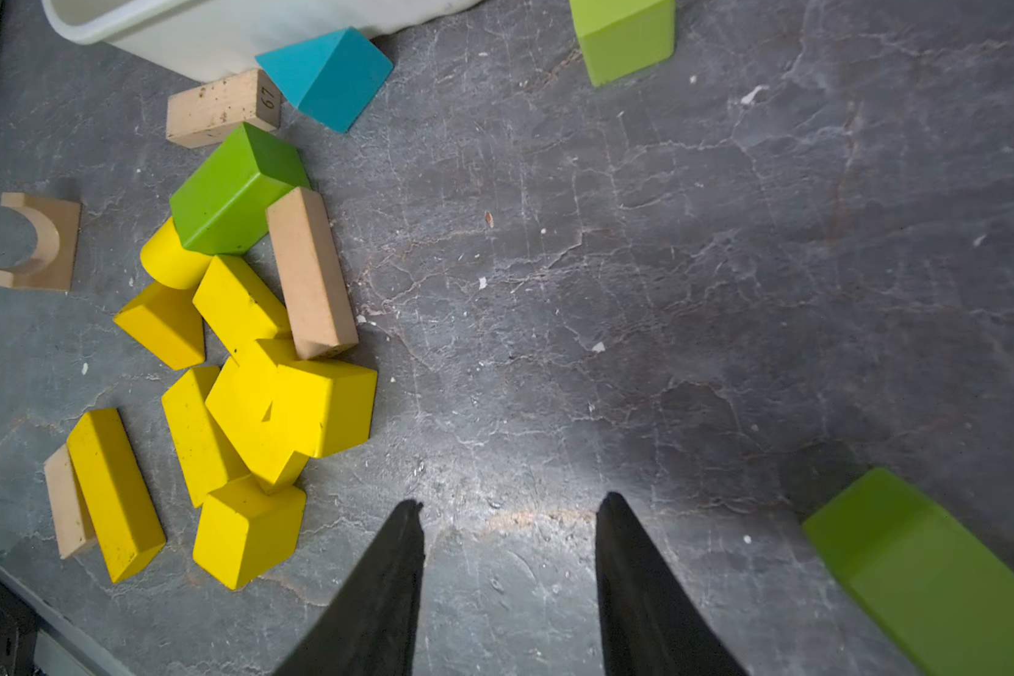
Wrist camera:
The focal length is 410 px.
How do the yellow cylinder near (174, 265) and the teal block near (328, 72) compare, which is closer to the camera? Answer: the teal block
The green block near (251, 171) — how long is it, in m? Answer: 0.068 m
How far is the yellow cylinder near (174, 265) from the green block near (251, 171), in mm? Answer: 71 mm
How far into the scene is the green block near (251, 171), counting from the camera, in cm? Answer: 18.5 cm
